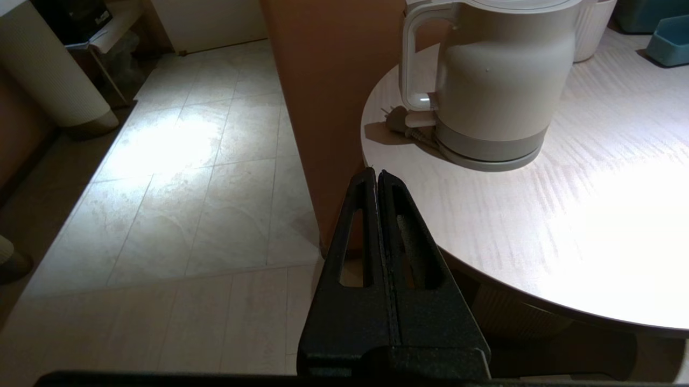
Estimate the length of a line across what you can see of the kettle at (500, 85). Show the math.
Physical size ≈ 17.6 cm
Opposite edges: (399, 85), (564, 85)
Apparent size = 564 - 399 = 165 px
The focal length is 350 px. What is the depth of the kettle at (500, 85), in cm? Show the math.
Depth = focal length · physical size / apparent size = 350 · 17.6 / 165 = 37.3 cm
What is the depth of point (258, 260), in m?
1.299
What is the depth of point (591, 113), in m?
0.466
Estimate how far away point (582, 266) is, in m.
0.326
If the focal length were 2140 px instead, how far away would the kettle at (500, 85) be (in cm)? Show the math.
Depth = focal length · physical size / apparent size = 2140 · 17.6 / 165 = 228.3 cm
